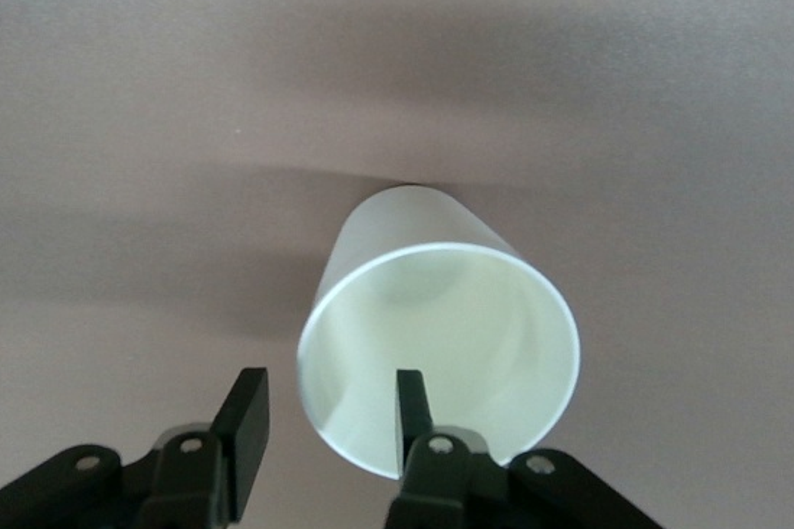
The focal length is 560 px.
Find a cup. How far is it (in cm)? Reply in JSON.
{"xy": [425, 292], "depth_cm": 23.2}
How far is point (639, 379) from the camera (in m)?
0.261
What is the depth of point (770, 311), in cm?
25.2
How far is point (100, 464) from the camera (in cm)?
10.8
